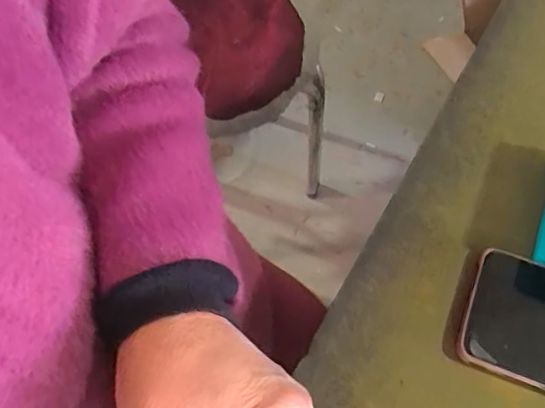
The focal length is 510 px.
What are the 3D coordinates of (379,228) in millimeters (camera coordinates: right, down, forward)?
(75, 17, 349)

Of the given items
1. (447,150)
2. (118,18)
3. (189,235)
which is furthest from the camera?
(447,150)

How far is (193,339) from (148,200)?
7.5 cm

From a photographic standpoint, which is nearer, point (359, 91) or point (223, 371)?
point (223, 371)

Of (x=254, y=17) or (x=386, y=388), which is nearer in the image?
(x=386, y=388)

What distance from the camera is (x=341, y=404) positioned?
11.98 inches

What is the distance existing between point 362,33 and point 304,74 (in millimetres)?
748

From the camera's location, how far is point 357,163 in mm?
1167

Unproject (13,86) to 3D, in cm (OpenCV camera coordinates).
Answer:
(-9.7, -4.6, 21.5)

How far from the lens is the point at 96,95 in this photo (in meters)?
0.294

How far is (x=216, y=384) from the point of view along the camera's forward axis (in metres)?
0.212

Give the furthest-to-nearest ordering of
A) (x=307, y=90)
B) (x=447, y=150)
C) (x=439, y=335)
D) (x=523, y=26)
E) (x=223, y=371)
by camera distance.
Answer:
1. (x=307, y=90)
2. (x=523, y=26)
3. (x=447, y=150)
4. (x=439, y=335)
5. (x=223, y=371)

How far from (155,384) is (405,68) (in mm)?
1281

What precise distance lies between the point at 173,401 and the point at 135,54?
19.2 cm

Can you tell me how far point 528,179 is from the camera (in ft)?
1.169

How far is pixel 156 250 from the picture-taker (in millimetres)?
246

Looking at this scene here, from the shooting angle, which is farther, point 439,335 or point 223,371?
point 439,335

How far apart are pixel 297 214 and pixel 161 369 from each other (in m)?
0.921

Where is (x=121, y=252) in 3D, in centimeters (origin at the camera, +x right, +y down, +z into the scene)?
(-6.7, 2.2, 24.9)

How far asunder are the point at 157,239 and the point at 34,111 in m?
0.073

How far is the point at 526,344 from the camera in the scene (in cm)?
30.2

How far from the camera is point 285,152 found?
4.287 ft

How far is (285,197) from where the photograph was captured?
1.148 metres
